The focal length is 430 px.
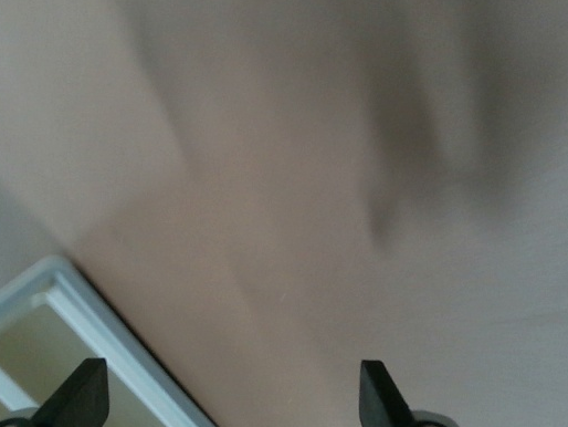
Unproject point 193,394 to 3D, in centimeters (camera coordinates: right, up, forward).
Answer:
(-7.5, -15.0, 34.8)

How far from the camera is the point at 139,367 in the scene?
13.10 inches

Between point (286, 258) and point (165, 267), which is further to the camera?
point (165, 267)

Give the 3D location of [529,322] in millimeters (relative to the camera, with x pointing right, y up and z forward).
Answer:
(92, -41, 163)

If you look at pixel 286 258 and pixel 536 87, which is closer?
pixel 536 87

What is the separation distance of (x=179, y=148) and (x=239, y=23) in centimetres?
7.0

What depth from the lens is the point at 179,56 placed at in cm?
17.5

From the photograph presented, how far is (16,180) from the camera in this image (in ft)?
0.99

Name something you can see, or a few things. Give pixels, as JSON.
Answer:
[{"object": "cabinet", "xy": [37, 327]}]

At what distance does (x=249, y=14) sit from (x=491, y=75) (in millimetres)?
82

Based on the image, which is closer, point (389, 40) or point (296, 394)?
point (389, 40)

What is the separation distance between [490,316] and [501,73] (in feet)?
0.31

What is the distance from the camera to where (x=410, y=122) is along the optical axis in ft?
0.47

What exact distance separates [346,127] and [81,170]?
0.573 feet

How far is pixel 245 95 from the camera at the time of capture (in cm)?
17.0

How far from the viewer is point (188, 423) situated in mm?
347

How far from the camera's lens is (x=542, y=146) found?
5.14 inches

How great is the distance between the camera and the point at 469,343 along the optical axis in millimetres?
182
